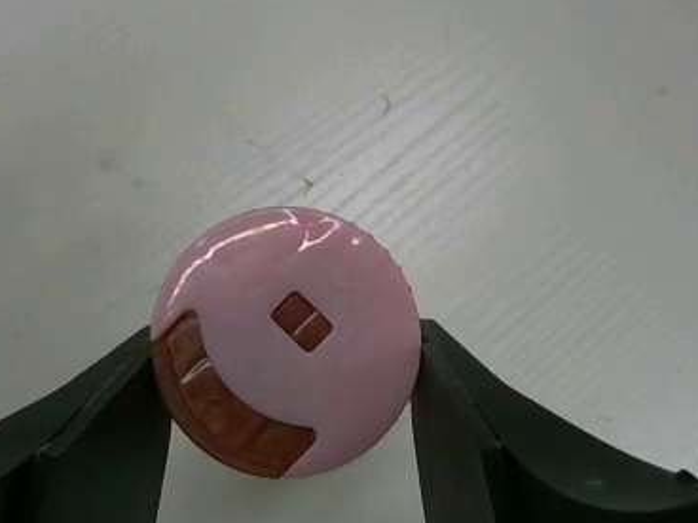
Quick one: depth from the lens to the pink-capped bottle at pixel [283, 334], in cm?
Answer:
About 12.4 cm
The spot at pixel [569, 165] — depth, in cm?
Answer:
About 24.6 cm
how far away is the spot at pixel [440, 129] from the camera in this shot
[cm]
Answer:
About 24.8 cm
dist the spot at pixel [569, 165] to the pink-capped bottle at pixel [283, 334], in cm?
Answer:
About 15.4 cm
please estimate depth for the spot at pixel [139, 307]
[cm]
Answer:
About 23.6 cm
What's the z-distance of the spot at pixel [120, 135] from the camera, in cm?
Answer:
About 24.5 cm
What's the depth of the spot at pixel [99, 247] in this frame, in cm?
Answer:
About 23.9 cm
